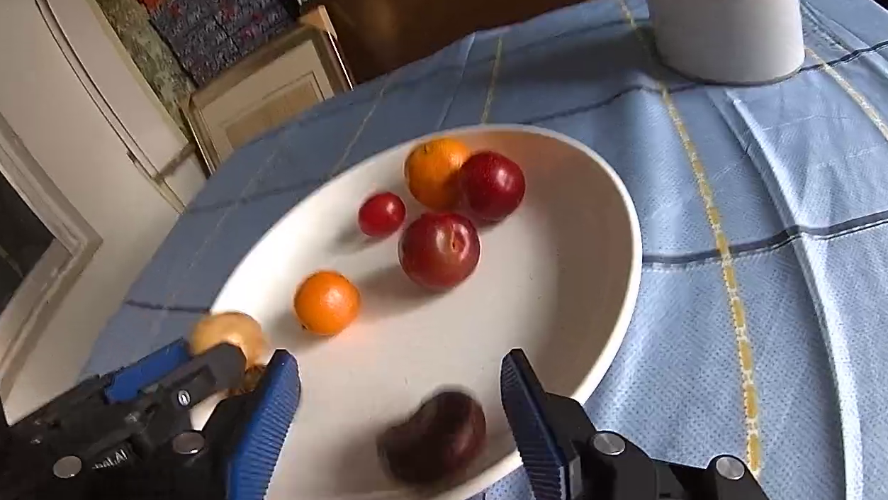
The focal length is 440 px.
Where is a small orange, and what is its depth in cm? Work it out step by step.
Pixel: (325, 303)
Endpoints: (303, 326), (349, 279)
Size in the image = sqrt((349 - 303)^2 + (326 - 279)^2) = 66 px
Real size: about 3.6 cm
Distance = focal length * real size / size in the image = 440 * 3.6 / 66 = 24.0 cm
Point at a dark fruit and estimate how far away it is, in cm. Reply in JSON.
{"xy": [439, 438], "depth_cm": 14.1}
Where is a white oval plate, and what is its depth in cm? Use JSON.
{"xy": [553, 284], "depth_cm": 19.8}
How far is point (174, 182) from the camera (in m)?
1.382
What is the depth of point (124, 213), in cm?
120.7
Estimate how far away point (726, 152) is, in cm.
20.2
